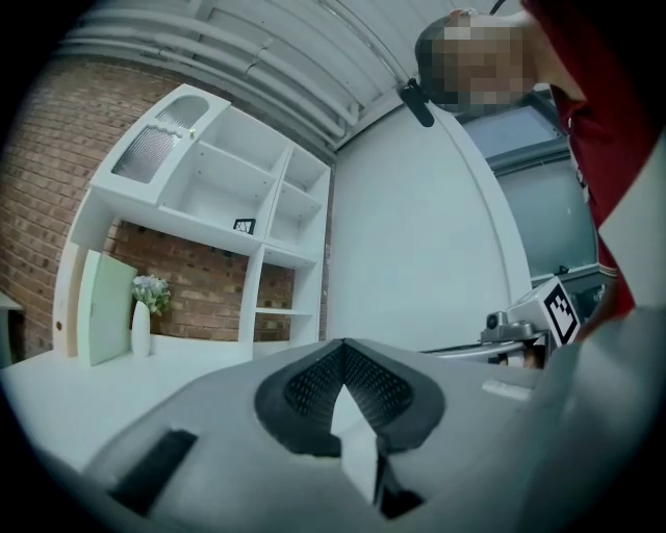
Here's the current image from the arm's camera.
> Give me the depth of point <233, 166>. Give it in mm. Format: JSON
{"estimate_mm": 553}
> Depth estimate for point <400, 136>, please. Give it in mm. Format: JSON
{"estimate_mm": 1014}
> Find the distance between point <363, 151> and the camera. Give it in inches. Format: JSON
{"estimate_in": 50.0}
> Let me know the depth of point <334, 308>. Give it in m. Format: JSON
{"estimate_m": 1.069}
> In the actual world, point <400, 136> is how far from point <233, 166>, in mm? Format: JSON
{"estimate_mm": 1236}
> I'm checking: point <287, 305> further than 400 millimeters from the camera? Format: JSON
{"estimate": true}
